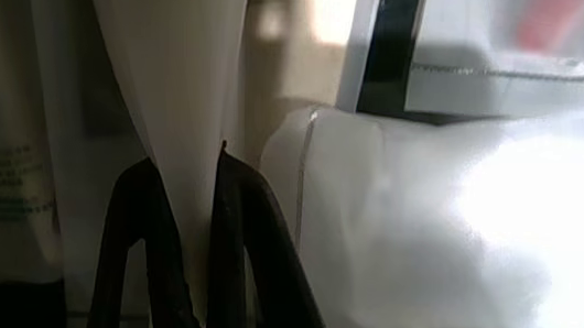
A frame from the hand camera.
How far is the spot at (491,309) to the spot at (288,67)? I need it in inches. 2.3 in
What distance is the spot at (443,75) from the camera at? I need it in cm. 14.1 cm
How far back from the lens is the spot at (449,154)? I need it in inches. 5.4 in
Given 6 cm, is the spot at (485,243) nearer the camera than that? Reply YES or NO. NO
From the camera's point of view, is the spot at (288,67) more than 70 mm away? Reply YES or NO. YES
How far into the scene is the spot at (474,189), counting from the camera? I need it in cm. 13.9 cm
